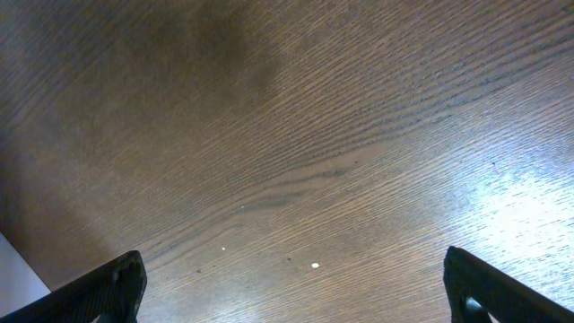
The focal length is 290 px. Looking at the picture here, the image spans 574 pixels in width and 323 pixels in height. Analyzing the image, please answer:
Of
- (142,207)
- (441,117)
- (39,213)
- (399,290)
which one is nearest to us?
(441,117)

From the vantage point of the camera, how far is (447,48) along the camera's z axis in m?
0.177

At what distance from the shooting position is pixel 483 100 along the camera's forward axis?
18.2 centimetres

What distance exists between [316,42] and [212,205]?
15.0 cm

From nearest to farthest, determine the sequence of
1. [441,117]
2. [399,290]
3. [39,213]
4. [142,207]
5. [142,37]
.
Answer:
[441,117], [142,37], [399,290], [142,207], [39,213]

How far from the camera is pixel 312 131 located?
20.8cm

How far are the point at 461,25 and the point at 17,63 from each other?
331 millimetres

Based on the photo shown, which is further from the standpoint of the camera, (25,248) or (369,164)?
(25,248)

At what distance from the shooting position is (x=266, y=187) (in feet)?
0.746

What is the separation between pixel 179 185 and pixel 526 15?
0.259m

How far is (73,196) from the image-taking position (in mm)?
268

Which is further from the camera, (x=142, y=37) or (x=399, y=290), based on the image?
(x=399, y=290)

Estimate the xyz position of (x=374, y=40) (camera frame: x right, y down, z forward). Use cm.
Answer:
(5.7, -7.6, 18.3)

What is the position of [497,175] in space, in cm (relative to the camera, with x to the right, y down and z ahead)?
(14.3, 1.0, 19.3)

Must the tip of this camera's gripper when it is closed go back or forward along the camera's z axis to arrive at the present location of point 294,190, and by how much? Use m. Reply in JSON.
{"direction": "forward", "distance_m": 0.129}

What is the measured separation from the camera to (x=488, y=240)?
0.680 ft

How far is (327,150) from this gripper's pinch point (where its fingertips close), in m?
0.126

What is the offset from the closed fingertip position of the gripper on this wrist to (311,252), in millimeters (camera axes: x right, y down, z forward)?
(22, 40, 142)

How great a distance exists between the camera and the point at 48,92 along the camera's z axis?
24.0 cm

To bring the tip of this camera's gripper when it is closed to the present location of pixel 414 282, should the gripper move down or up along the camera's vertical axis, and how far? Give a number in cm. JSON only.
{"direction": "down", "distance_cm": 6.1}

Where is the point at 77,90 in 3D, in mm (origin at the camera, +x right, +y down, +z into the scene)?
(-168, -57, 234)

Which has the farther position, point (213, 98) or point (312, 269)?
point (312, 269)

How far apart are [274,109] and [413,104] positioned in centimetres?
9.3

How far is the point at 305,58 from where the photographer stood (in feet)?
0.637

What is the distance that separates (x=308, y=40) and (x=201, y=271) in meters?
0.215

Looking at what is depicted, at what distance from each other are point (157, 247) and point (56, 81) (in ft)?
0.534

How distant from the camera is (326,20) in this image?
185 millimetres
